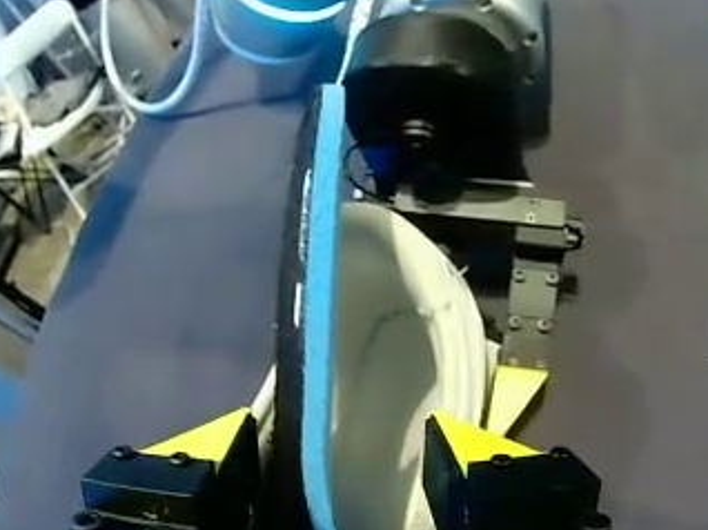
Now determine: the spot at pixel (192, 139) or the spot at pixel (257, 337), which is farther from the camera? Tell me briefly.
The spot at pixel (192, 139).
Now determine: the spot at pixel (212, 395) or the spot at pixel (150, 232), which is farther from the camera? Tell me briefly.
The spot at pixel (150, 232).
Now determine: the spot at pixel (185, 143) or the spot at pixel (41, 435), which is farther from the camera? Tell me briefly.
The spot at pixel (185, 143).
